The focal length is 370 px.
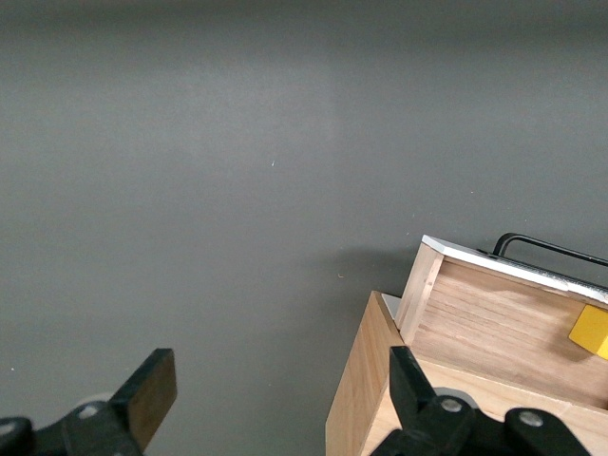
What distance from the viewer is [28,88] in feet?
1.84

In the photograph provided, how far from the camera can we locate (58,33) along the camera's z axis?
547 mm

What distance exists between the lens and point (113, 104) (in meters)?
0.56

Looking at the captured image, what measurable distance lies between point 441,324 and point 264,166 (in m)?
0.34

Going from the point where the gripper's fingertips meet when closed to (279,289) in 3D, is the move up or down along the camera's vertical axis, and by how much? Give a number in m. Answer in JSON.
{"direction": "down", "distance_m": 0.031}

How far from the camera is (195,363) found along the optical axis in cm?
62.7

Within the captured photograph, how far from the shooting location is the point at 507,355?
1.544 ft

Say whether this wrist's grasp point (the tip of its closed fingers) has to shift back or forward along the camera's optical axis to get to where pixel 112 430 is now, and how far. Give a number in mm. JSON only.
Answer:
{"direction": "back", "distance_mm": 71}

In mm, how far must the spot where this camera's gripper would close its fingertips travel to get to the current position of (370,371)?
335

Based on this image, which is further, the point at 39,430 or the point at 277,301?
the point at 277,301

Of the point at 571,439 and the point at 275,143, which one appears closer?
the point at 571,439

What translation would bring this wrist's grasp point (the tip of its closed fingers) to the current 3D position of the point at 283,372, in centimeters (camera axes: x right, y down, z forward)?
(-2.9, 17.7, 45.9)

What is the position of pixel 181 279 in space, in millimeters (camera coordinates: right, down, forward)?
(-205, 78, 603)

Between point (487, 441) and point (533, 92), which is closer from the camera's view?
point (487, 441)

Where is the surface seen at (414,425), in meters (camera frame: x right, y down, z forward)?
(0.028, 0.051, 0.097)

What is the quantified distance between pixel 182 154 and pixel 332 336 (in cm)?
37.8

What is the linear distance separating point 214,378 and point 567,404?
504 millimetres

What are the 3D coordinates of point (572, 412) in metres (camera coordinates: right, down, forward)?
(0.280, 0.191, 0.386)

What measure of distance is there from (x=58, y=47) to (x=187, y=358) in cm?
52.8

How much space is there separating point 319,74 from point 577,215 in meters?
0.45

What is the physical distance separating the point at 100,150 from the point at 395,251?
49.0 centimetres

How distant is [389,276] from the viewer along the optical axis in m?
0.59

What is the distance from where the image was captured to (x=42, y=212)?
593mm

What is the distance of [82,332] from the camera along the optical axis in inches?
24.66

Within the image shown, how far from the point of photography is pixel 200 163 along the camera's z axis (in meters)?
0.57
